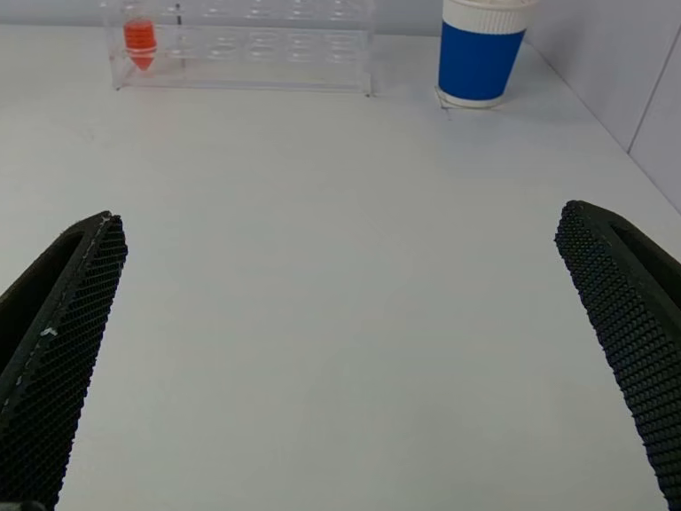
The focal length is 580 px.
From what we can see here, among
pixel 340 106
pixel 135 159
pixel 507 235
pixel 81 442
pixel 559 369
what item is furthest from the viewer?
pixel 340 106

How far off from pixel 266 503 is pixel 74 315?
0.508 ft

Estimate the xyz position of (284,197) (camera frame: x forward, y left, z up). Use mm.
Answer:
(391, 39, 39)

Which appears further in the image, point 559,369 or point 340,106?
point 340,106

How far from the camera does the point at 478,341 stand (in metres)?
0.30

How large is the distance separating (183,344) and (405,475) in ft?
0.40

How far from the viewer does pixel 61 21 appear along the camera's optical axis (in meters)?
0.65

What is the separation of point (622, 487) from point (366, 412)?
0.11 meters

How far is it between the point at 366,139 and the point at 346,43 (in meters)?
0.21

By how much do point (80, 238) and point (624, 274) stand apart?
101 mm

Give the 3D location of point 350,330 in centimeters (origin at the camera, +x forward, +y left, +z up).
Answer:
(29.9, -0.5, -3.8)

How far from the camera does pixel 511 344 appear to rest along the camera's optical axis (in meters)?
0.30

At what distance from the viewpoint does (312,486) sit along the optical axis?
23.0 cm

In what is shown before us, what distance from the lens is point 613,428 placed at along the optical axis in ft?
0.87

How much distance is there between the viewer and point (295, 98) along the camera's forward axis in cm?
51.6

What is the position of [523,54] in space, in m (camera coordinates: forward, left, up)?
(0.639, -0.197, 0.218)

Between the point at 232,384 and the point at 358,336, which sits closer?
the point at 232,384

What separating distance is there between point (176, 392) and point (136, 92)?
0.34 metres

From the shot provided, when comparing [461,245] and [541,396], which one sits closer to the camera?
[541,396]

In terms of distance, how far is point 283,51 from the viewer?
1.912ft

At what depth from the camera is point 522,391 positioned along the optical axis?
0.28 meters

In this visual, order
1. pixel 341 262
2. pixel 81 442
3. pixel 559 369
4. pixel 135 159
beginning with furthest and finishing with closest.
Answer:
pixel 135 159, pixel 341 262, pixel 559 369, pixel 81 442

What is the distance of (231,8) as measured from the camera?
0.65 metres
